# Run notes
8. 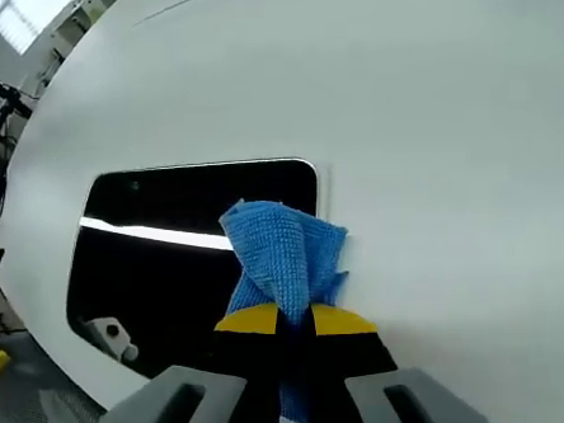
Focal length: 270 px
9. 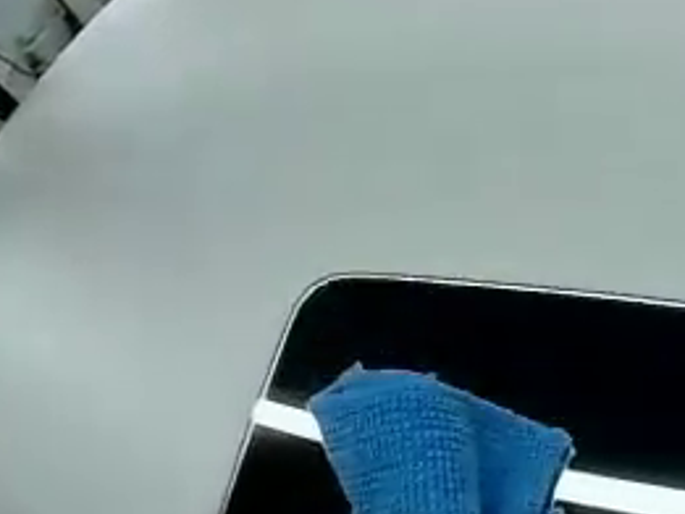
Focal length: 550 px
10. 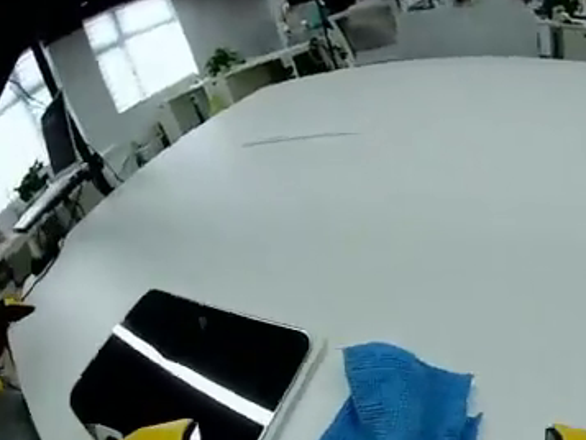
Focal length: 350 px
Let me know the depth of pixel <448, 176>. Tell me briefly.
33.8cm or so.

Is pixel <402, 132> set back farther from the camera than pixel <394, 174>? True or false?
true

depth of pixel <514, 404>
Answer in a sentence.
I'd estimate 13.4cm.

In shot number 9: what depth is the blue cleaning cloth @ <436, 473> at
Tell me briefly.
Maybe 9.9cm.

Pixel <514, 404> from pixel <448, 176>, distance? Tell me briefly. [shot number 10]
Around 25.6cm.

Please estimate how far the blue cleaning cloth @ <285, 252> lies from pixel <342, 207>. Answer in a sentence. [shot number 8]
I get 5.9cm.

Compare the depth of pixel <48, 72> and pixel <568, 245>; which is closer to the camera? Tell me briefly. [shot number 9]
Should be pixel <568, 245>.

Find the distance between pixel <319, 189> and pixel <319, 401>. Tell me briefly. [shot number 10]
Looks like 26.6cm.

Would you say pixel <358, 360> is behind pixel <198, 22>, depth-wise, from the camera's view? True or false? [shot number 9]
false

